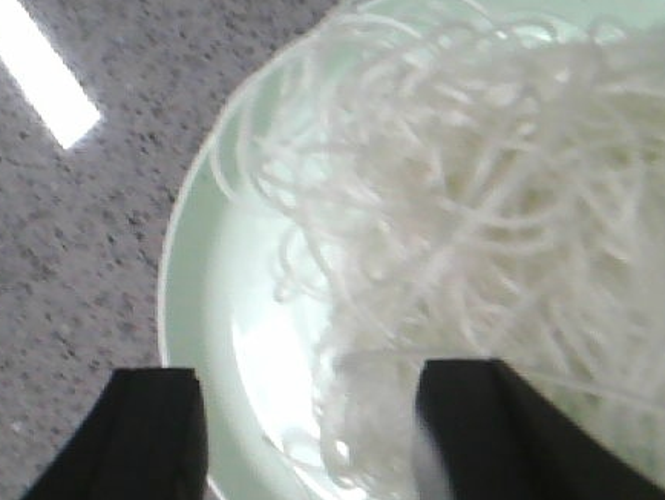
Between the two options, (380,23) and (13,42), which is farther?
(13,42)

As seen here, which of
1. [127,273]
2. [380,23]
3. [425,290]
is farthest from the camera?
[127,273]

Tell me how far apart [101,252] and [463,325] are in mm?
143

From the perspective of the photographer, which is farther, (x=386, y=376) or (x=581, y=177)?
(x=386, y=376)

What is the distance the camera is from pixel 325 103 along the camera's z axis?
224mm

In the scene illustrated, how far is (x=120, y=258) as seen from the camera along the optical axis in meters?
0.255

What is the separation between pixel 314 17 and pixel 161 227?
0.090m

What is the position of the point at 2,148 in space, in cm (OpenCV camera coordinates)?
(-12.6, -3.9, 28.1)

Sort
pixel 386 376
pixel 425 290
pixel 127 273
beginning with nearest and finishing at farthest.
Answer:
pixel 425 290
pixel 386 376
pixel 127 273

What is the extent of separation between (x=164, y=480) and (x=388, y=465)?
0.136m

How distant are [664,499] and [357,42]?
181 millimetres

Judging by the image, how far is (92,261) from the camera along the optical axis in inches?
10.16

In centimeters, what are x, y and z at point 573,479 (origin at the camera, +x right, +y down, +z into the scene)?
(2.4, 2.3, 7.9)

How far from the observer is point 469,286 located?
0.164m

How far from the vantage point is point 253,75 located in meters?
0.259

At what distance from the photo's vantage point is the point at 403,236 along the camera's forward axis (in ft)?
0.590

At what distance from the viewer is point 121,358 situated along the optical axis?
24.6 cm

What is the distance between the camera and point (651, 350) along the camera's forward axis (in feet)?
0.461

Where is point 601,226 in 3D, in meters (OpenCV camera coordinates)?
(0.051, -0.005, 0.147)

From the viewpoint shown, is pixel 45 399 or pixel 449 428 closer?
pixel 449 428

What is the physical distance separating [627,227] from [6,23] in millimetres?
256

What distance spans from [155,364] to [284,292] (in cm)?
4.9

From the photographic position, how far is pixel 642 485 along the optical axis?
0.079 meters
